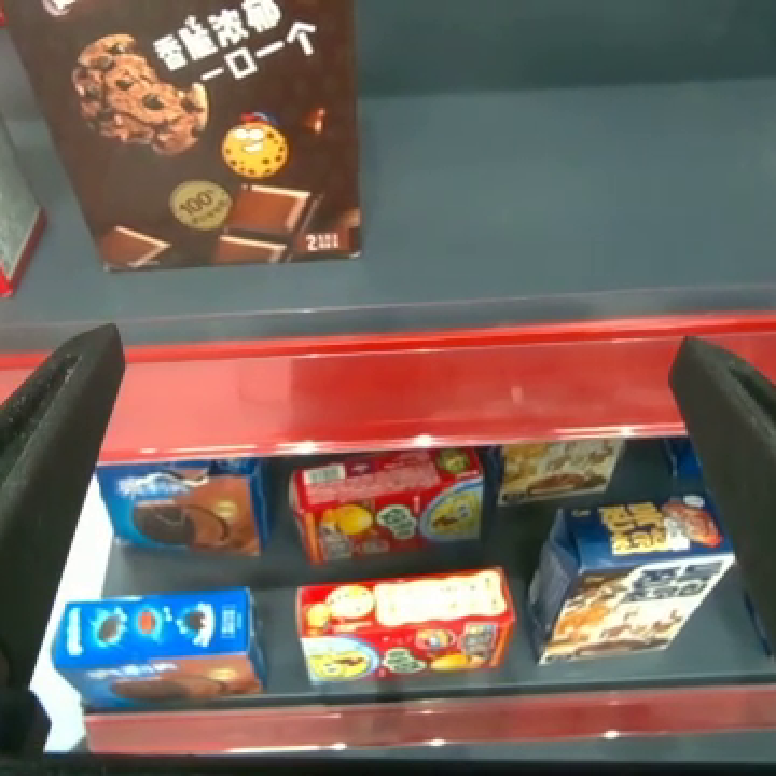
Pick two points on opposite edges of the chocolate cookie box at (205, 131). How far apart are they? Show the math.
Actual size ≈ 8.3 cm
Endpoints: (53, 136), (357, 128)
Size in the image = √((357 − 53)² + (136 − 128)²) = 304 px
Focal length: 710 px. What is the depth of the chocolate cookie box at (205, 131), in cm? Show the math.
Depth = focal length × actual size / size in the image = 710 × 8.3 / 304 = 19.4 cm
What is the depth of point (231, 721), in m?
0.494
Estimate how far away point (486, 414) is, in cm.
21.9
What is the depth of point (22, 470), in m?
0.089
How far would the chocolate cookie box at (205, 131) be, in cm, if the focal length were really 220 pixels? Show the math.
Depth = focal length × actual size / size in the image = 220 × 8.3 / 304 = 6.0 cm
